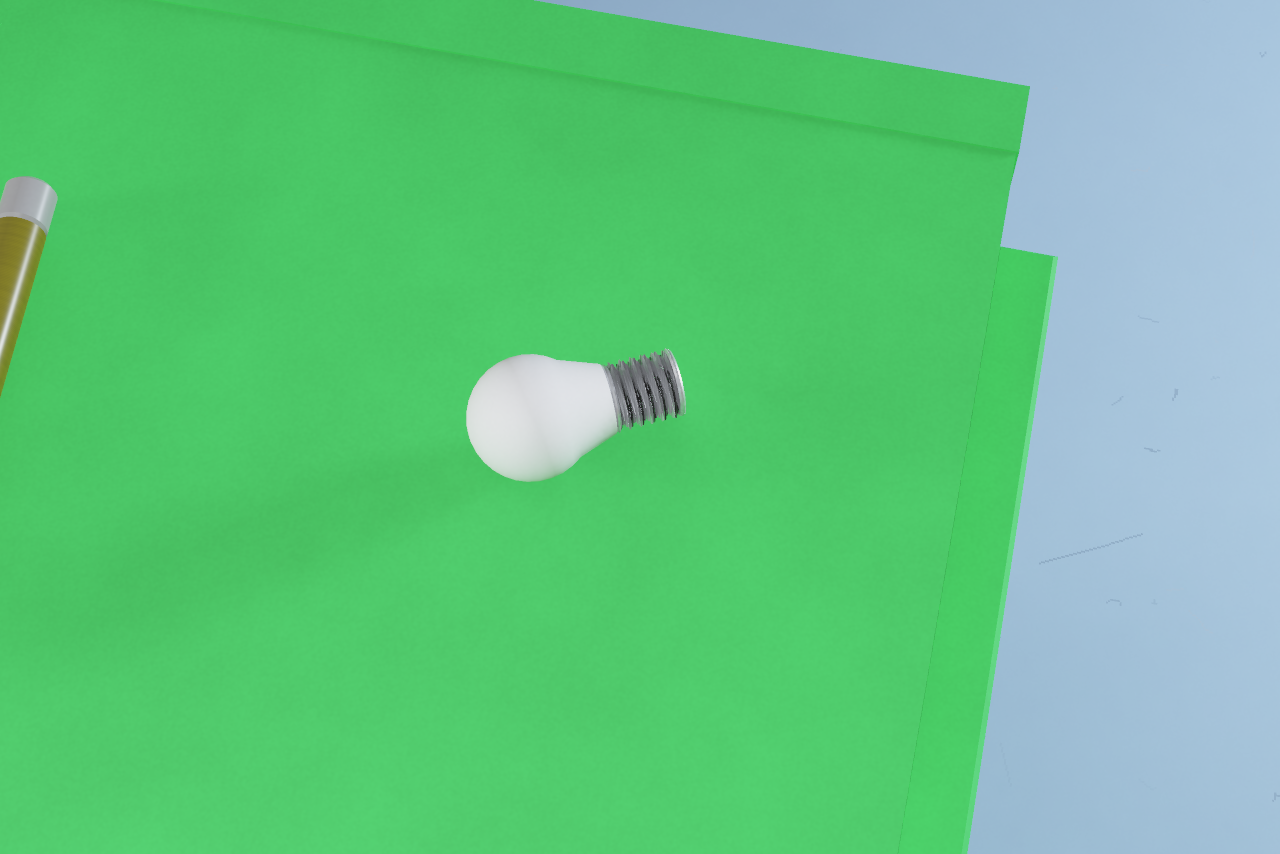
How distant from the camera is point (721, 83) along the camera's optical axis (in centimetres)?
39.4

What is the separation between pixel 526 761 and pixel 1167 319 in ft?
1.945

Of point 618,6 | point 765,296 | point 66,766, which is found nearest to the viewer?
point 66,766

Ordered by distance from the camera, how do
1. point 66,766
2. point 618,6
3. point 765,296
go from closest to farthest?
point 66,766, point 765,296, point 618,6

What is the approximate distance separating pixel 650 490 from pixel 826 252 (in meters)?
0.058

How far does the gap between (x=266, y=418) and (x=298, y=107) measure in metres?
0.067

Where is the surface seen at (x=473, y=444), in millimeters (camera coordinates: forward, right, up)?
(344, -27, -3)

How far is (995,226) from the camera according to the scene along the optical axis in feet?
1.241

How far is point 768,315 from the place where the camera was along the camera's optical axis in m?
0.369

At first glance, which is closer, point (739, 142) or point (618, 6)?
point (739, 142)

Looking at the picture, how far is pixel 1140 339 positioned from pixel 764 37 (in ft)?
0.716

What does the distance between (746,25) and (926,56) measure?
0.268 feet

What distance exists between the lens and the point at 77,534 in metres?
0.348

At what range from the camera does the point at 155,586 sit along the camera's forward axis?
1.125 feet

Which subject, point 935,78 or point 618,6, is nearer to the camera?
point 935,78

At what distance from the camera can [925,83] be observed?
39.4 centimetres

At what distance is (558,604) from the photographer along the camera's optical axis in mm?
341

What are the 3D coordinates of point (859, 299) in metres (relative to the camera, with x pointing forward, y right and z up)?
(0.370, 0.039, 0.023)

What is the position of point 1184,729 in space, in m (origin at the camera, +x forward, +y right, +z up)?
(0.775, 0.201, -0.112)

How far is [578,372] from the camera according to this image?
0.342m

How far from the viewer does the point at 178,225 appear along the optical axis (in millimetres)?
378

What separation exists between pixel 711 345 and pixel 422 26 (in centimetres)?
9.0
